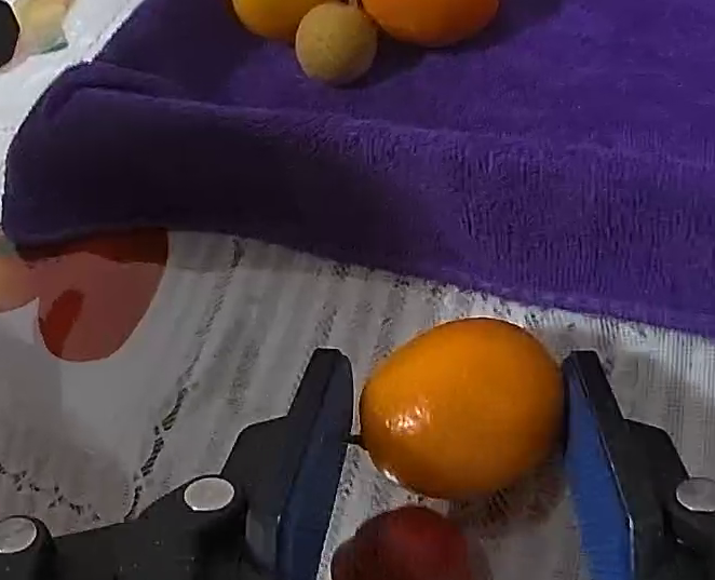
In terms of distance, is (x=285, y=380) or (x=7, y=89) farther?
(x=7, y=89)

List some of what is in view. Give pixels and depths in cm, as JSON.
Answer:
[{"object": "small tan longan", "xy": [337, 43], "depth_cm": 17.4}, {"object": "small red fruit", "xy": [405, 567], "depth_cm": 10.1}, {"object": "purple towel", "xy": [713, 27], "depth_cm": 15.7}]

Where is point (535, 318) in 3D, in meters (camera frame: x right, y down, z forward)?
(0.037, 0.006, 0.136)

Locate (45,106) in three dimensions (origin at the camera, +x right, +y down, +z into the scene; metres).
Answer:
(-0.092, -0.049, 0.173)

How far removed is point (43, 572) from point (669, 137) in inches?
6.01

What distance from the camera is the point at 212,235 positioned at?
178 mm

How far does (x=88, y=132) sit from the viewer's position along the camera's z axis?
16.7 cm

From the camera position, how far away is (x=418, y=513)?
109mm

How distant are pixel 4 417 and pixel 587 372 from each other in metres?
0.151

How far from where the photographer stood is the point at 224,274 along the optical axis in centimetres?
16.9

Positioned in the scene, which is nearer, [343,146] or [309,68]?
[343,146]

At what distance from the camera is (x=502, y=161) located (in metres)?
0.114

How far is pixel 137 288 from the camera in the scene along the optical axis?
0.575ft

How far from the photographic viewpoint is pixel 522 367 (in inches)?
4.21

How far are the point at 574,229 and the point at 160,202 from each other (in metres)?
0.112

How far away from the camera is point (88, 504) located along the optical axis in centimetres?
14.4

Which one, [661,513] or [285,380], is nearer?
[661,513]

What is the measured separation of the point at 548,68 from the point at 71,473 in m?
0.162
